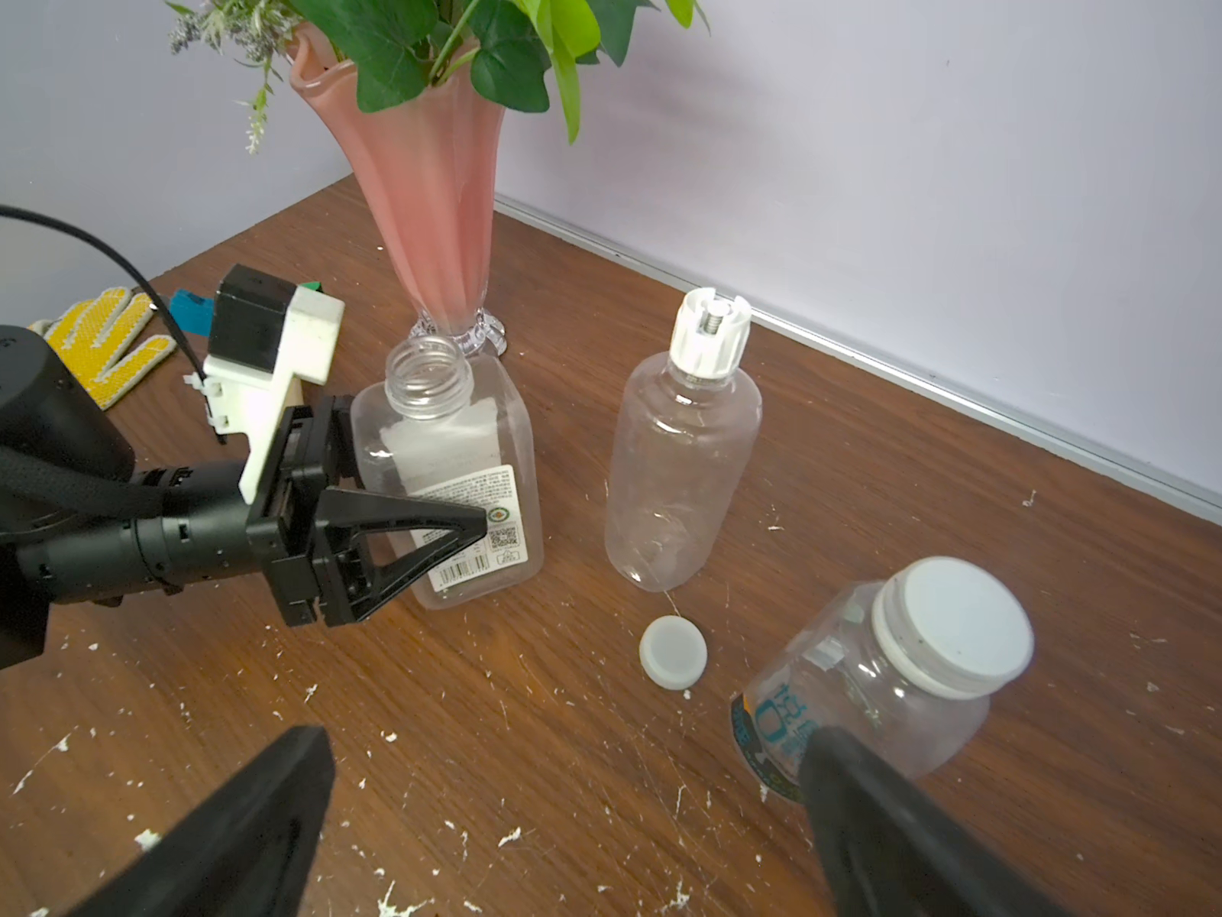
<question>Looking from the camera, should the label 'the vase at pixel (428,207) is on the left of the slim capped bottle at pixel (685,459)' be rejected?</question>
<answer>No</answer>
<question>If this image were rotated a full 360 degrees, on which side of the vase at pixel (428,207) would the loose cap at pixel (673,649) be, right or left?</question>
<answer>Right</answer>
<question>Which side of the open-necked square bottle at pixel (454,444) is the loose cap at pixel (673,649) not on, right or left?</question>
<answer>Left</answer>
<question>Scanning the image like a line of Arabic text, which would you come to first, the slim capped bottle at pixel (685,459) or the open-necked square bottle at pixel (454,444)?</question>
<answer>The slim capped bottle</answer>
